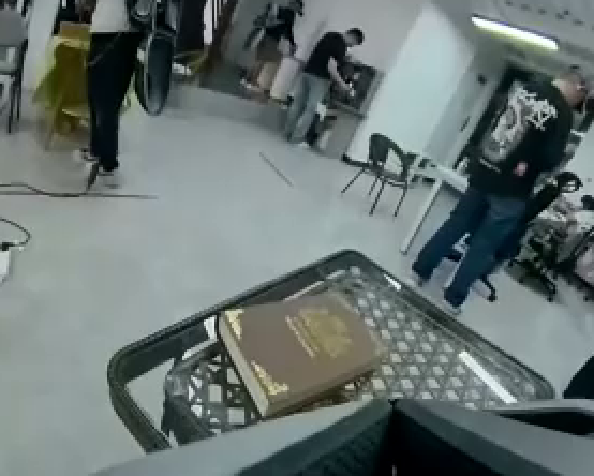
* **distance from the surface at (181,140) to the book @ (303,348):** 2.92 meters.
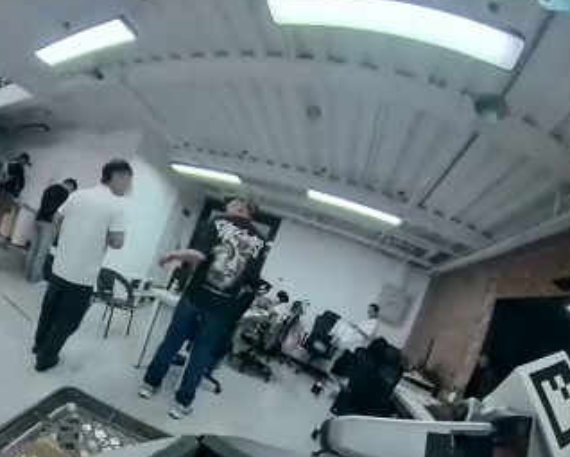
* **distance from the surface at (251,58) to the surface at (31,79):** 3.05 meters.
